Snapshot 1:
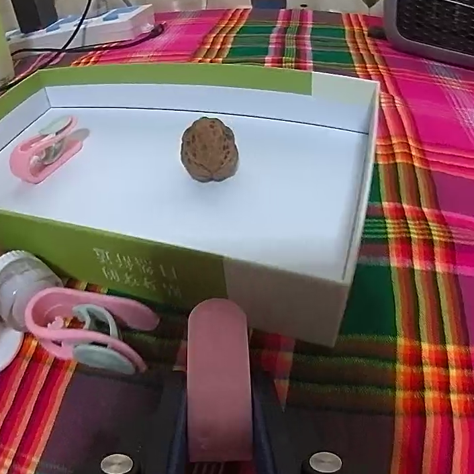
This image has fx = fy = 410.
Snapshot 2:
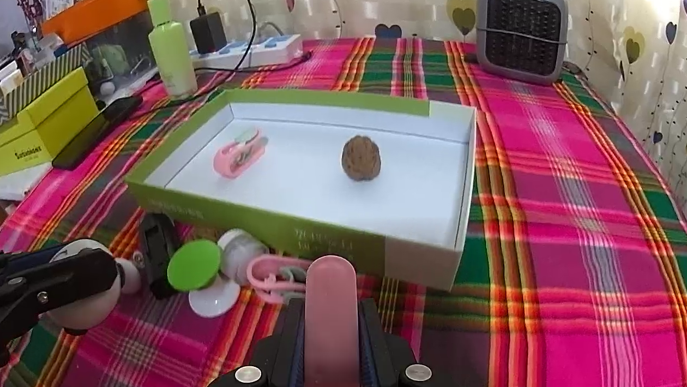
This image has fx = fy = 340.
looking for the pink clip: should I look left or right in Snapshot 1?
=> left
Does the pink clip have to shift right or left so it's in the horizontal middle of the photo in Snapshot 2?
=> right
